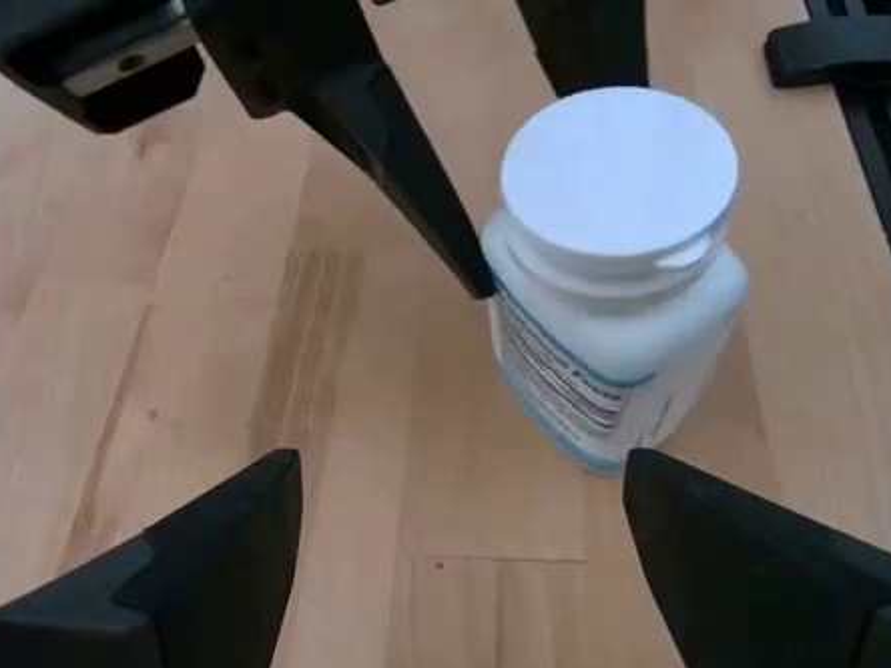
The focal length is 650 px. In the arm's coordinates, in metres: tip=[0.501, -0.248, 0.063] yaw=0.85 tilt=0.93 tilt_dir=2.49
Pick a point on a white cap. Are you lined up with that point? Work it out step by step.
White cap: pixel (621, 163)
Spot straight below the gripper: (466, 579)
Error right in the image ~ 0.028 m
Error up in the image ~ 0.044 m
Image right, in the arm's axes = (cos(yaw), sin(yaw)) = (cos(0.85), sin(0.85)) = (0.660, 0.751)
Image up, in the arm's axes = (-sin(yaw), cos(yaw)) = (-0.751, 0.660)
Move = error right * image right + error up * image up = 0.028 * (0.660, 0.751) + 0.044 * (-0.751, 0.660) = (-0.015, 0.050) m
Goal = tip + move = (0.501, -0.248) + (-0.015, 0.050) = (0.486, -0.198) m
Distance to move = sqrt((-0.015)**2 + 0.050**2) = 0.052 m
Lined up (within 0.02 m)? 0.052 >= 0.02, so no
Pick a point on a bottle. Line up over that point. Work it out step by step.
Bottle: pixel (621, 273)
Spot straight below the gripper: (466, 579)
Error right in the image ~ 0.026 m
Error up in the image ~ 0.026 m
Image right, in the arm's axes = (cos(yaw), sin(yaw)) = (cos(0.85), sin(0.85)) = (0.660, 0.751)
Image up, in the arm's axes = (-sin(yaw), cos(yaw)) = (-0.751, 0.660)
Move = error right * image right + error up * image up = 0.026 * (0.660, 0.751) + 0.026 * (-0.751, 0.660) = (-0.002, 0.037) m
Goal = tip + move = (0.501, -0.248) + (-0.002, 0.037) = (0.499, -0.211) m
Distance to move = sqrt((-0.002)**2 + 0.037**2) = 0.037 m
Already lined up (within 0.02 m)? 0.037 >= 0.02, so no
